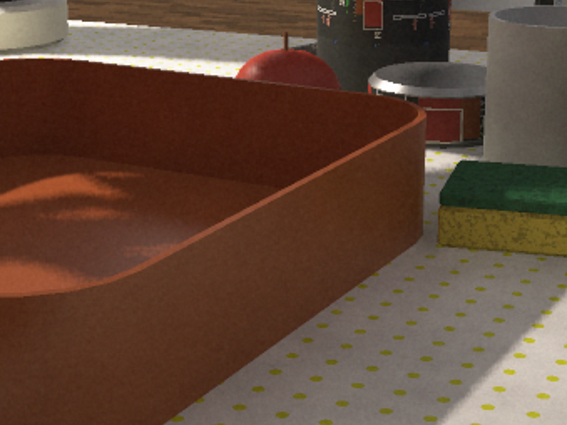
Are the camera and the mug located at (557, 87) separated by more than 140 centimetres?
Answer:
no
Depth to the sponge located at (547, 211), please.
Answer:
about 59.7 centimetres
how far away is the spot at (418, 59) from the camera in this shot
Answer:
about 87.1 centimetres
